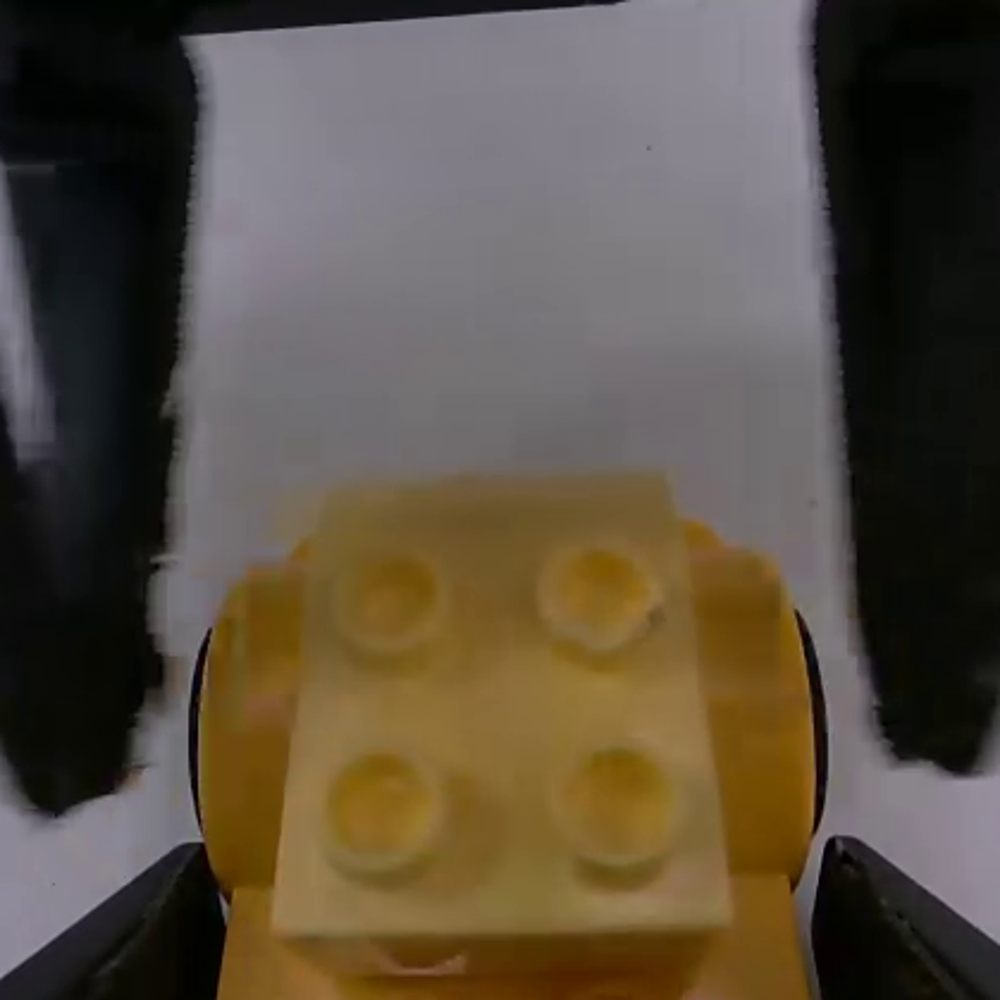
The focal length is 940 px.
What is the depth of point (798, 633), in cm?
8.9
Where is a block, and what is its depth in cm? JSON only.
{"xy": [504, 791], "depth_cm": 7.0}
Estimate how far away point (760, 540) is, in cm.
13.4
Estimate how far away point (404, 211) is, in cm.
18.0
